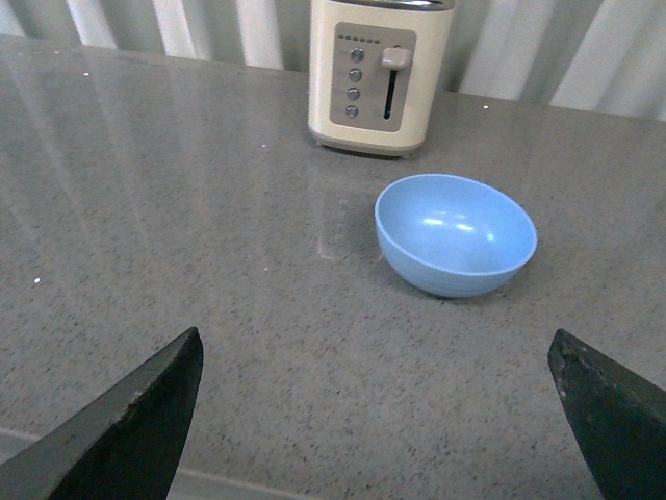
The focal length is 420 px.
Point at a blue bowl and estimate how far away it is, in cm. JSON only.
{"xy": [452, 233], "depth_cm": 40.3}
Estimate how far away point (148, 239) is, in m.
0.388
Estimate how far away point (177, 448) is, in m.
0.088
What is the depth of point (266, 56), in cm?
73.9
